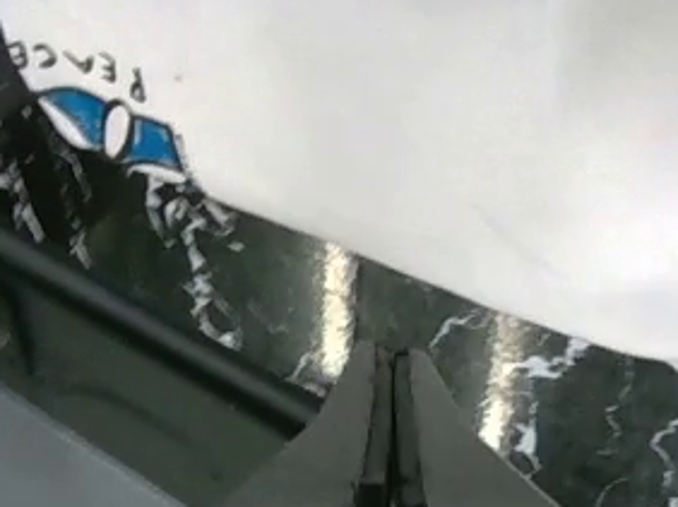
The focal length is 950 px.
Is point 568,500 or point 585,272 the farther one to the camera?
point 568,500

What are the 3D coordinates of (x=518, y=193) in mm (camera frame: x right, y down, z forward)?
(44, -15, 228)

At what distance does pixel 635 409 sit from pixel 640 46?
0.15 meters

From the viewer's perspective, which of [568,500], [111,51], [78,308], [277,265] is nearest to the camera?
[111,51]

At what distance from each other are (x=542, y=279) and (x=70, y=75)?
15.4 cm

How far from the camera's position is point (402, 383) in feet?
0.40

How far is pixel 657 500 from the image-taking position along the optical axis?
0.32 meters

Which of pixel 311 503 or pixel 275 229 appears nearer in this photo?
pixel 311 503

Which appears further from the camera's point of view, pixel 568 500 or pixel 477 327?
pixel 568 500

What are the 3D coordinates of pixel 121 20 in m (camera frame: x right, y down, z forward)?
(-0.063, -0.068, 0.278)

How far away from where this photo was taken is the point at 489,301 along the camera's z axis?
0.832 feet

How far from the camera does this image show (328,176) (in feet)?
0.87

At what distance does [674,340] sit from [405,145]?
83mm

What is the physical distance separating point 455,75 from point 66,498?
21.55 inches

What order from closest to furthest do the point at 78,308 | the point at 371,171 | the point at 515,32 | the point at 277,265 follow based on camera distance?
the point at 515,32 < the point at 371,171 < the point at 277,265 < the point at 78,308

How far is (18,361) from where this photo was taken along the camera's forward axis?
1.924ft

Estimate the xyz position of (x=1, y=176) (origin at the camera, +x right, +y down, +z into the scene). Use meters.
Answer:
(-0.166, -0.038, 0.477)

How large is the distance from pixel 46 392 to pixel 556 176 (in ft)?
1.47

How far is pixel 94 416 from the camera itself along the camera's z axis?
0.56 m

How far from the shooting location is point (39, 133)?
0.43 metres

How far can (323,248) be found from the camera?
1.169ft

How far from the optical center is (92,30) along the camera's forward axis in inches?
11.13
